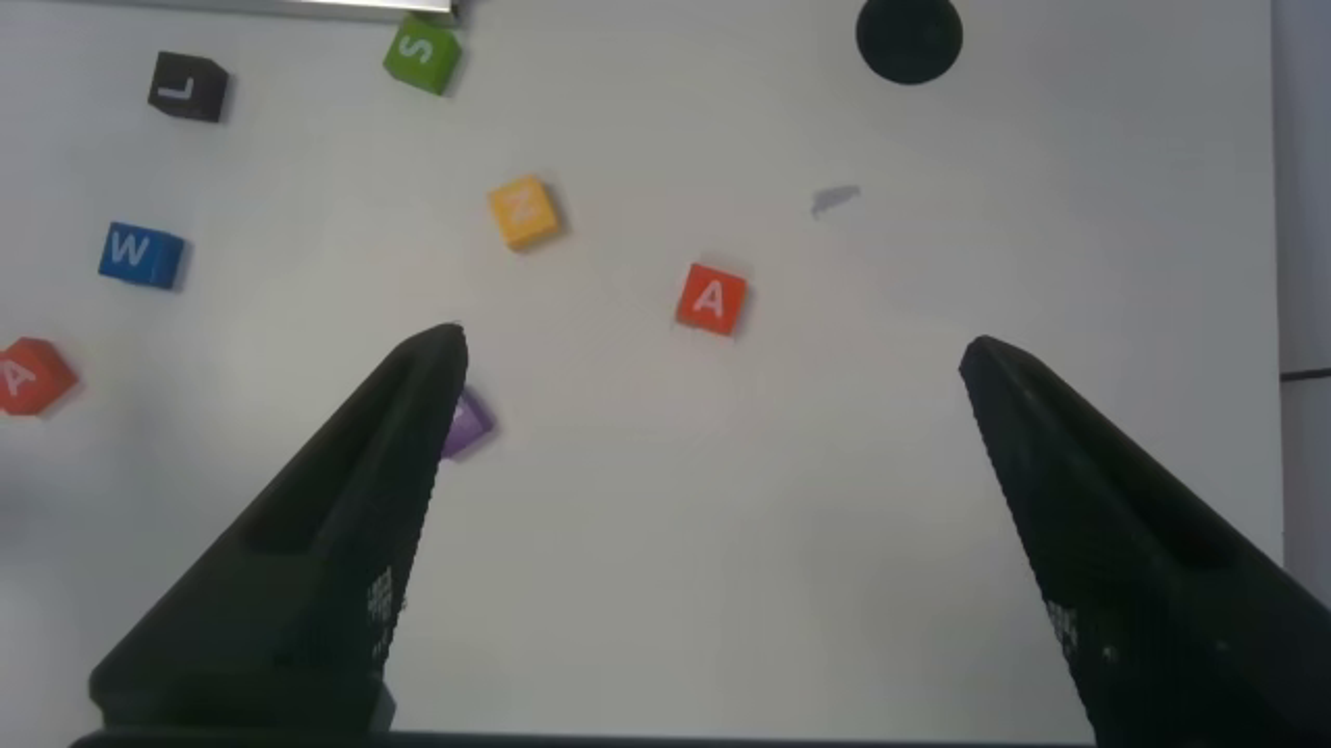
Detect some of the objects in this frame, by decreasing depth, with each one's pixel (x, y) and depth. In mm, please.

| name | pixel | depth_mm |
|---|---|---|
| green letter cube | [423, 55] | 353 |
| black letter cube | [181, 86] | 353 |
| blue letter cube | [132, 254] | 349 |
| yellow letter cube | [523, 210] | 349 |
| red letter cube | [712, 300] | 347 |
| purple cube | [473, 422] | 343 |

